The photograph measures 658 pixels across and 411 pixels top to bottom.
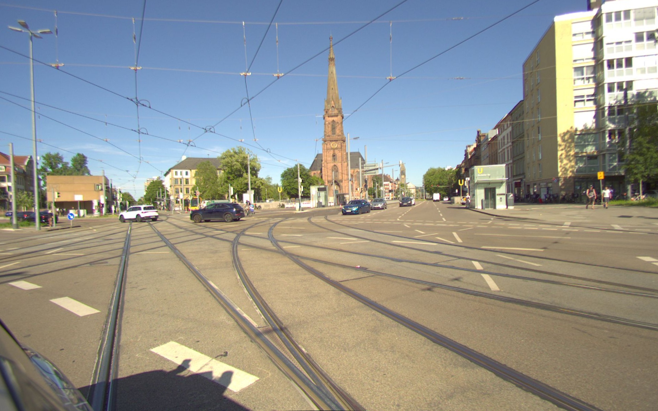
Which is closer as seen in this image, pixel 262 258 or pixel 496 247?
pixel 262 258

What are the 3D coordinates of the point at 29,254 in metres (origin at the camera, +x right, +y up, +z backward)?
(-10.99, -1.81, -12.77)

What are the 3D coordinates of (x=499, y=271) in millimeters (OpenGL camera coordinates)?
(3600, -1345, -6997)

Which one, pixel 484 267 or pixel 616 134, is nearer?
pixel 484 267

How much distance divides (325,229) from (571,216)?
1775 cm

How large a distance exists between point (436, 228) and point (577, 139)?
37.1m

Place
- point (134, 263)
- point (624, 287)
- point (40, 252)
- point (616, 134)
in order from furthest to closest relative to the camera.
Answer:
point (616, 134) → point (40, 252) → point (134, 263) → point (624, 287)

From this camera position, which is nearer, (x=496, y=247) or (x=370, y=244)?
(x=496, y=247)

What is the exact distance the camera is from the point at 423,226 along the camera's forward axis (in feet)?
61.7

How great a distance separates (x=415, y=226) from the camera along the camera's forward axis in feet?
62.5

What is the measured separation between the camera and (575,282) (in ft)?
19.7

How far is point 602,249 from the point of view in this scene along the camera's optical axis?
9057 mm

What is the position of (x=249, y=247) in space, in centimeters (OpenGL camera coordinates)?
(-274, -152, -1255)

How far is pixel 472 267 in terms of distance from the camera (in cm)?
761

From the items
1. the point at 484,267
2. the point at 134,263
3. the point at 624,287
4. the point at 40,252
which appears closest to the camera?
the point at 624,287

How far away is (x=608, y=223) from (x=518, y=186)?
152 feet

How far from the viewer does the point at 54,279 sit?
307 inches

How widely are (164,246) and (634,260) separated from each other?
1456 centimetres

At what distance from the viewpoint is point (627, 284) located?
18.8 feet

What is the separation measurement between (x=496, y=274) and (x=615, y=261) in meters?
3.20

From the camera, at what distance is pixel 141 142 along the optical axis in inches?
828

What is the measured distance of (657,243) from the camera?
33.9 feet

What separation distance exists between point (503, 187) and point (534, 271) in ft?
98.4
